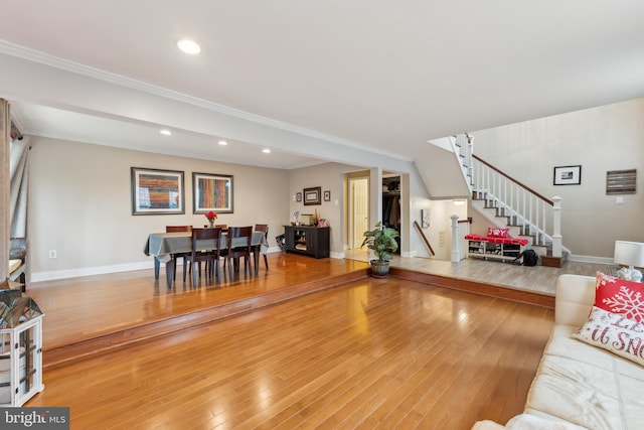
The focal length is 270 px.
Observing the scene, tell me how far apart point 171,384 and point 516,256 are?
233 inches

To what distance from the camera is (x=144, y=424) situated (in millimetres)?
1597

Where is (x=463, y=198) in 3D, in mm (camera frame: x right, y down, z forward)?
(3265, -372, 6293)

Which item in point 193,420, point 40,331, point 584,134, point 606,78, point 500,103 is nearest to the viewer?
point 193,420

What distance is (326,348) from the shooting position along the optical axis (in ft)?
8.11

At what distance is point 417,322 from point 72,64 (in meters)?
4.05

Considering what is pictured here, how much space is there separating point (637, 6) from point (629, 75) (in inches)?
48.9

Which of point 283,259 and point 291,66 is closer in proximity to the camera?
point 291,66

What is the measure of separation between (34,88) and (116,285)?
9.47 ft

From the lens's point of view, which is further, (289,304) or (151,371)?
(289,304)

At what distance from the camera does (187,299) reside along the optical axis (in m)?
3.38

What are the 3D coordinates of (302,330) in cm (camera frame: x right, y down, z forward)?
(-21, 121, 285)

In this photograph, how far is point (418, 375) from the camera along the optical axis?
82.0 inches

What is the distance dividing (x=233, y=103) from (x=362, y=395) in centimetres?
304

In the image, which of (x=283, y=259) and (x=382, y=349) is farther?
(x=283, y=259)

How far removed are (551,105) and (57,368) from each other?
5.55m

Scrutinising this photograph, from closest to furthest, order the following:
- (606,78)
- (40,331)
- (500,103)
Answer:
(40,331), (606,78), (500,103)

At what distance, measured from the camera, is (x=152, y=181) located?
536 cm

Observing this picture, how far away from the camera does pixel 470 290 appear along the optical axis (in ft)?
13.8

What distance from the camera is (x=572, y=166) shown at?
557cm

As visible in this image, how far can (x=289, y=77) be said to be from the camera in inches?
98.2

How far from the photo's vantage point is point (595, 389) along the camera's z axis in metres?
1.31

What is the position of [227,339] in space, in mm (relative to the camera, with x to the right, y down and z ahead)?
(-920, 1221, 2666)
